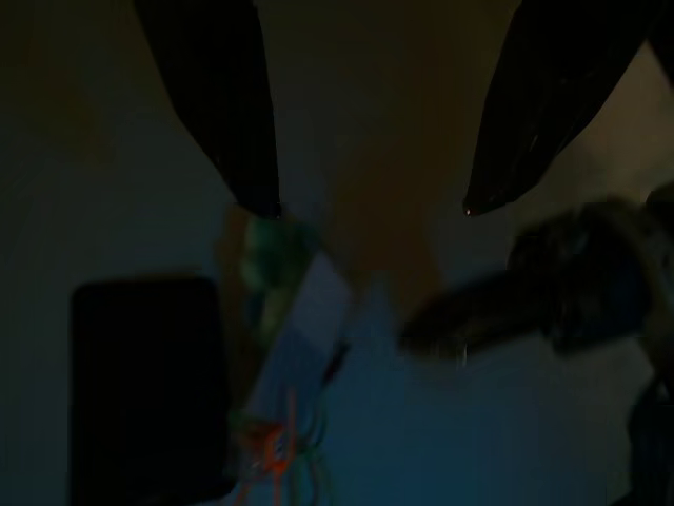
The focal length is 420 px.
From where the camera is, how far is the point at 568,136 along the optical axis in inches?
3.08
